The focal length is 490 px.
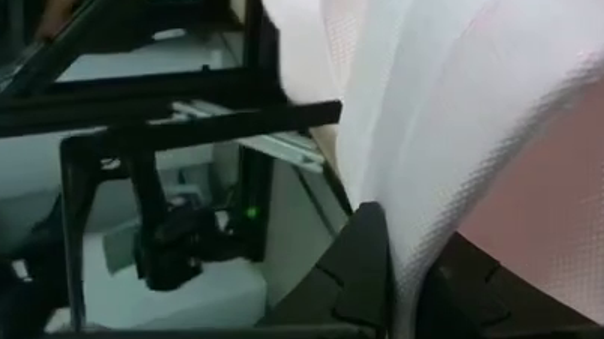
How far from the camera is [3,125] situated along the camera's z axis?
16.42 inches

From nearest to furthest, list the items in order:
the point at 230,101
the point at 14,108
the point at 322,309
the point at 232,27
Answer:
the point at 322,309
the point at 14,108
the point at 230,101
the point at 232,27

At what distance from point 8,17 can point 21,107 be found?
52.13 inches

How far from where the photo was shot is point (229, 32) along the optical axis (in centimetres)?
54.7

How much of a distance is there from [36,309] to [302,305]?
23.19 inches

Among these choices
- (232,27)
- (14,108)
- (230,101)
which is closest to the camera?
(14,108)

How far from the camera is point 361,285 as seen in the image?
0.224ft

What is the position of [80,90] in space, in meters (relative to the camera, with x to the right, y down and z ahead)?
(-0.184, -0.067, 0.428)

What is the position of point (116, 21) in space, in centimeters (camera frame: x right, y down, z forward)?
(-14.6, -11.8, 39.8)

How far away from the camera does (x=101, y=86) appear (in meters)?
0.435

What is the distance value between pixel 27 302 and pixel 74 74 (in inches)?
10.92

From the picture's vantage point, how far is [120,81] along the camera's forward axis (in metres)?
0.441

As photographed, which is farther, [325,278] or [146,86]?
[146,86]

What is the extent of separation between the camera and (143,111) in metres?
0.456

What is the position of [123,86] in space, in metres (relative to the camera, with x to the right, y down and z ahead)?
(-0.154, -0.073, 0.441)

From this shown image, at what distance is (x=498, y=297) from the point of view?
64 millimetres

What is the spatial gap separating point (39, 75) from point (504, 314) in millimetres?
430

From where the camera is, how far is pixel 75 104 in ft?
1.407

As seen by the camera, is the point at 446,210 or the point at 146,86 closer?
the point at 446,210

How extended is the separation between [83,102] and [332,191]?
0.734 feet

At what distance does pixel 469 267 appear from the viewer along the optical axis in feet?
0.237

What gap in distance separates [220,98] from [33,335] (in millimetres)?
318

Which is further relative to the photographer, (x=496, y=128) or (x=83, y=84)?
(x=83, y=84)
